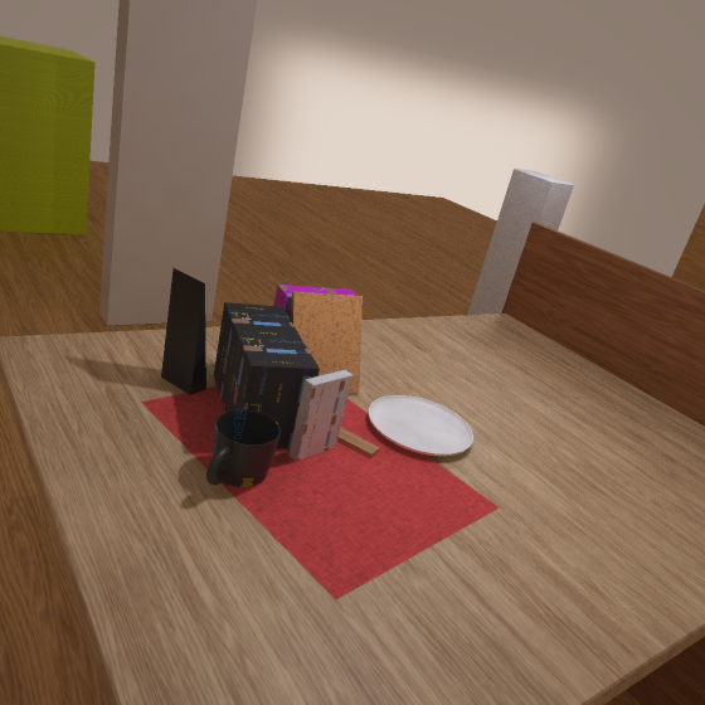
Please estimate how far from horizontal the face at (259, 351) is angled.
0°.
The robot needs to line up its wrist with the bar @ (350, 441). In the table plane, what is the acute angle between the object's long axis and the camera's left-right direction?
31°.
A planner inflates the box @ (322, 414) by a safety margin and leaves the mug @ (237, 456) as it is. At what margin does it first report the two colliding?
3.5 cm.
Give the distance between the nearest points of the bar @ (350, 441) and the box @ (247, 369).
3.5 cm.
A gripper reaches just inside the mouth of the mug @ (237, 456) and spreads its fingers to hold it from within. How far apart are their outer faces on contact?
7.2 cm.
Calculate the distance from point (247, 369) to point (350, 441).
18.3 cm.
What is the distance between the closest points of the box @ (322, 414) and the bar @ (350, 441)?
1.2 cm.
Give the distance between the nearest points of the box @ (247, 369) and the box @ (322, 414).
0.5 cm.
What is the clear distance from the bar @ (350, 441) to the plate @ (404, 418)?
2.3 cm.
